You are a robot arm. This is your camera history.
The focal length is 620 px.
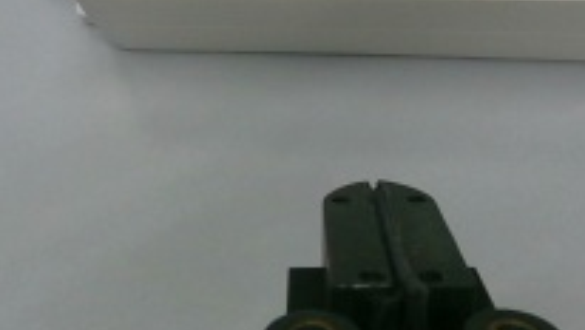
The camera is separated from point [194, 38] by 19.1 centimeters.
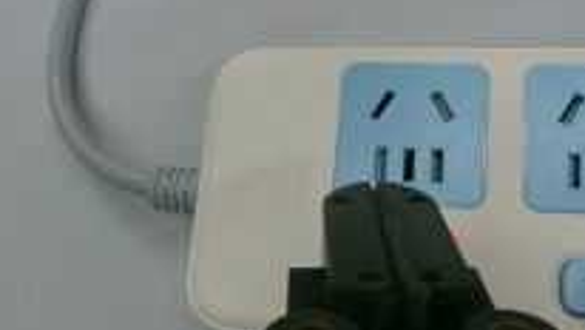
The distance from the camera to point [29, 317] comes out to 18.3 centimeters.
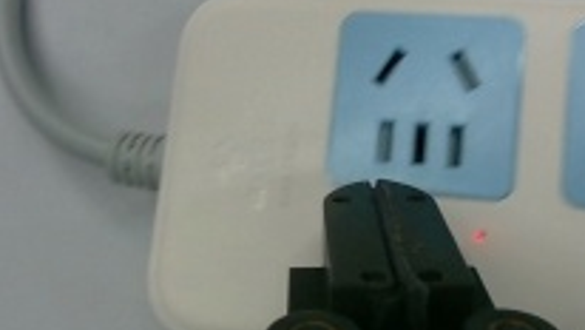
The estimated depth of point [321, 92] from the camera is 11.9 centimeters.
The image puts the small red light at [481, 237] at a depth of 10.7 centimeters.
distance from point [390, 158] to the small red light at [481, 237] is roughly 2.2 centimeters
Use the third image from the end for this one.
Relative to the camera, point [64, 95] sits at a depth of 20.3 centimeters.
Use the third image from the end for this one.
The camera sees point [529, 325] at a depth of 7.1 centimeters.
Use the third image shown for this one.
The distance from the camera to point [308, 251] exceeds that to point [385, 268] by 3.4 centimeters.
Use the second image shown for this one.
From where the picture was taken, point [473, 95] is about 14.0 centimeters away.
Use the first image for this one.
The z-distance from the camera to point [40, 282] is 17.7 centimeters.
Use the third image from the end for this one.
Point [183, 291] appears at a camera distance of 16.8 centimeters.
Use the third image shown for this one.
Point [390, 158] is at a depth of 11.3 centimeters.
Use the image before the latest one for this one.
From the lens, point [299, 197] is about 14.3 centimeters away.
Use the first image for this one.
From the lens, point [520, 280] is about 15.4 centimeters away.
